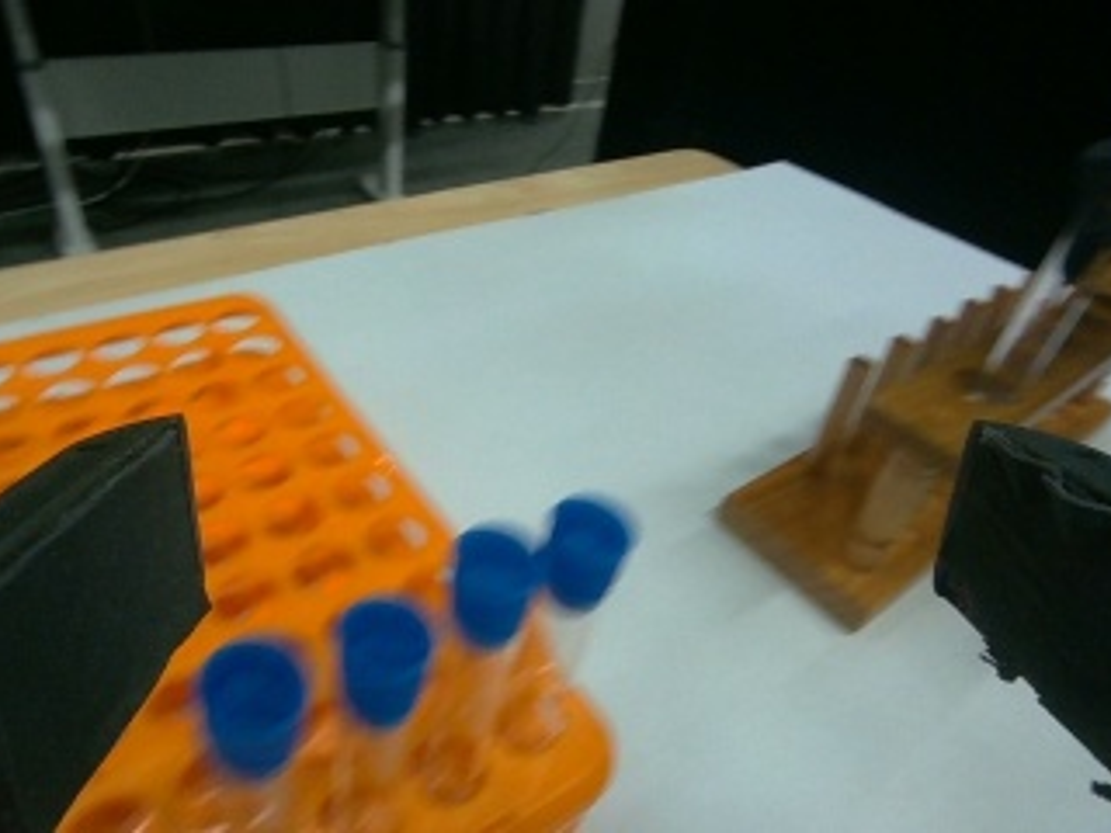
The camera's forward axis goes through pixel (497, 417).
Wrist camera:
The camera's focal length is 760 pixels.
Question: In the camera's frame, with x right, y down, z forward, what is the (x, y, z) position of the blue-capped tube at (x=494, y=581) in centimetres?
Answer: (0.0, 2.7, 12.6)

